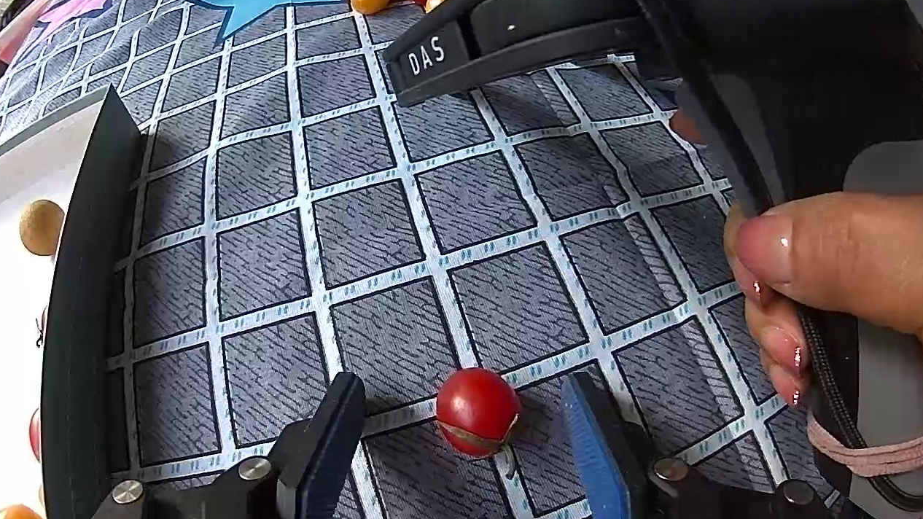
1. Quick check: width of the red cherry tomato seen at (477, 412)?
approximately 0.021 m
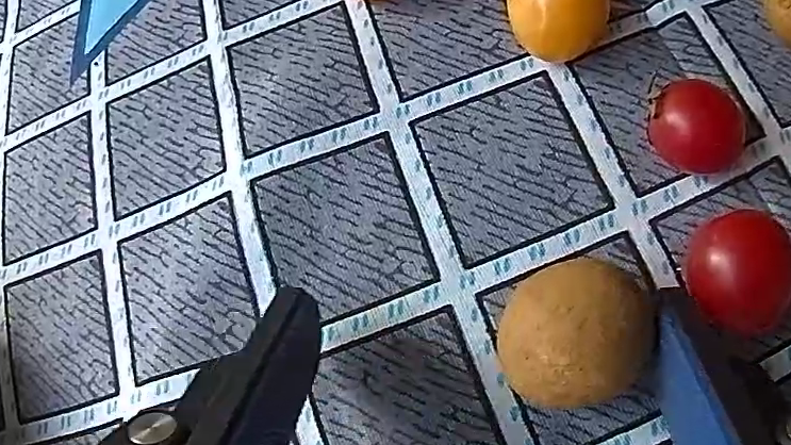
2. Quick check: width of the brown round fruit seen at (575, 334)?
approximately 0.027 m
